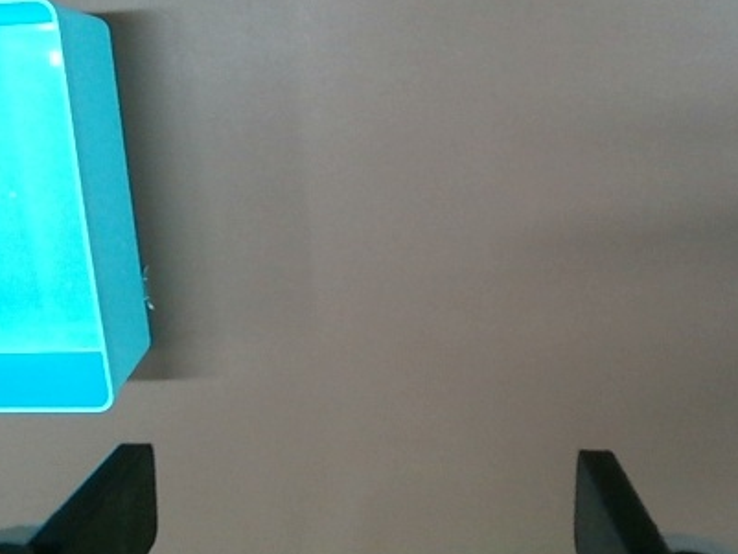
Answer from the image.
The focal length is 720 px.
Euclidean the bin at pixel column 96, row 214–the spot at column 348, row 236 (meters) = 0.208
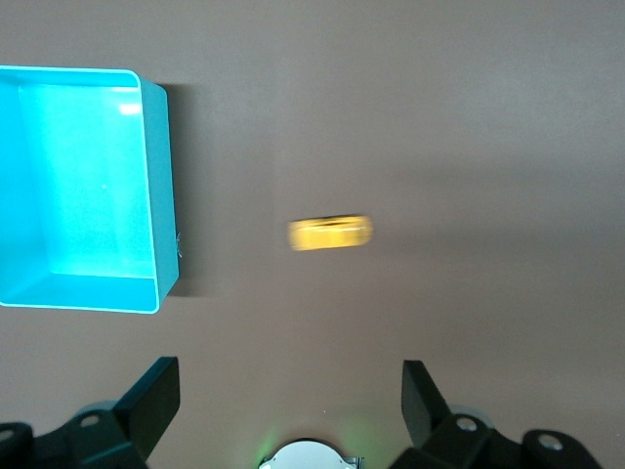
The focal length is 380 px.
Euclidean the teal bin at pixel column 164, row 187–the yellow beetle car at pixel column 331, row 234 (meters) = 0.261
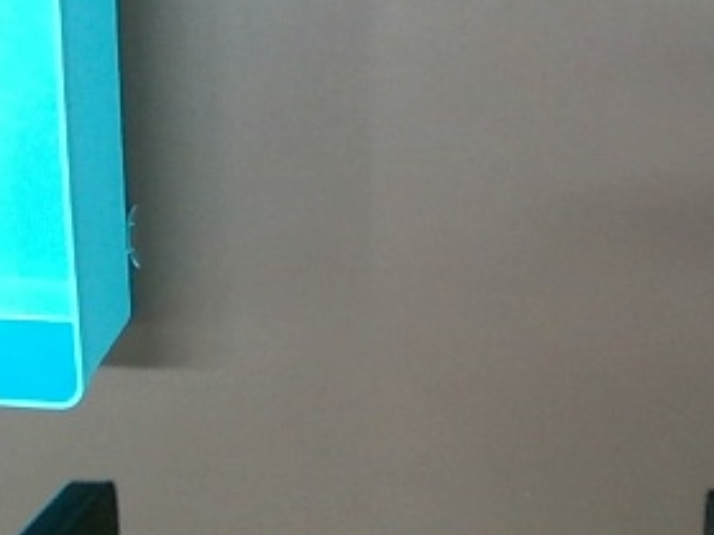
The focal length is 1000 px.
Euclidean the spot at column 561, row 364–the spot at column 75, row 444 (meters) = 0.337
